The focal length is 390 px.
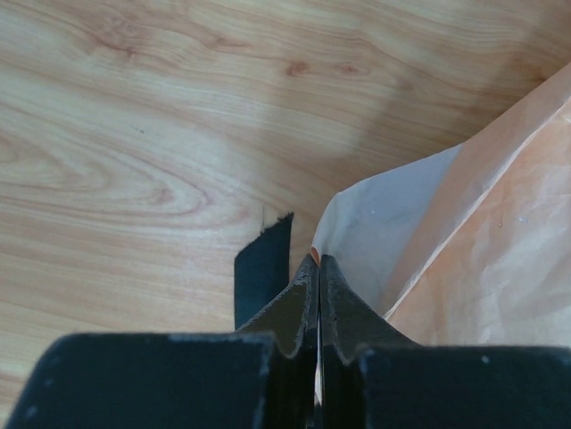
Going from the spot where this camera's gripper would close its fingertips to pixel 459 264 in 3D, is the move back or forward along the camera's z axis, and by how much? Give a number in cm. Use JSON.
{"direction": "forward", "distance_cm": 3.0}

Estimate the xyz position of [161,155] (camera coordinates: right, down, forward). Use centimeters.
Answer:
(-5.1, -2.5, 16.7)

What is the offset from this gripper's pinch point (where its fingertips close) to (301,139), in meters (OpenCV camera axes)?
(-0.007, -0.051, 0.017)

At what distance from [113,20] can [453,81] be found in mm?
138

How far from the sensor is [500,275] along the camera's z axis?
0.18 meters

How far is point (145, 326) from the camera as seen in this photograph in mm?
190

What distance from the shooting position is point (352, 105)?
162mm

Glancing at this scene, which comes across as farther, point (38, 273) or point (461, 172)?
point (38, 273)

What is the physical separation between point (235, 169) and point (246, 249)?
3.7 cm

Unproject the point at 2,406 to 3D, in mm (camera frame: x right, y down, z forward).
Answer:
(-137, 93, 200)

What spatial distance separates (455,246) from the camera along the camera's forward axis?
176mm

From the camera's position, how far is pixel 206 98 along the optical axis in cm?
16.1

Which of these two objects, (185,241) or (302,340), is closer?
(302,340)

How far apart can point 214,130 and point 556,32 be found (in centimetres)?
15.2

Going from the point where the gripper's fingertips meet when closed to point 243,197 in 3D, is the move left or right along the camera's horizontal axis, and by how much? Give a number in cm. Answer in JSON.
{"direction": "left", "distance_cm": 3.2}

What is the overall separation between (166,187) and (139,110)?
0.03 metres

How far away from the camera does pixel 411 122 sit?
16.4 centimetres

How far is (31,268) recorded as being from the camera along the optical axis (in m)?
0.18

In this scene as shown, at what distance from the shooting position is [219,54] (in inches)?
6.15

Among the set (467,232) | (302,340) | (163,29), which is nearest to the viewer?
(302,340)

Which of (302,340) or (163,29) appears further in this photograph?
(163,29)

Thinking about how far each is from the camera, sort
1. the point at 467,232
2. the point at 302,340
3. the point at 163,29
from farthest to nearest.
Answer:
the point at 467,232, the point at 163,29, the point at 302,340

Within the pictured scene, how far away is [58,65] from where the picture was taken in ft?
0.52

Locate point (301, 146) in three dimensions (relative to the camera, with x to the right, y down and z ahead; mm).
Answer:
(7, -29, 167)

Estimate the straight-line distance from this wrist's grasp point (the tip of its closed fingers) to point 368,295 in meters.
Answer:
0.02

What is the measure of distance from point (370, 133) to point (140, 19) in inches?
3.97

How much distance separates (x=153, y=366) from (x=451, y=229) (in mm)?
137
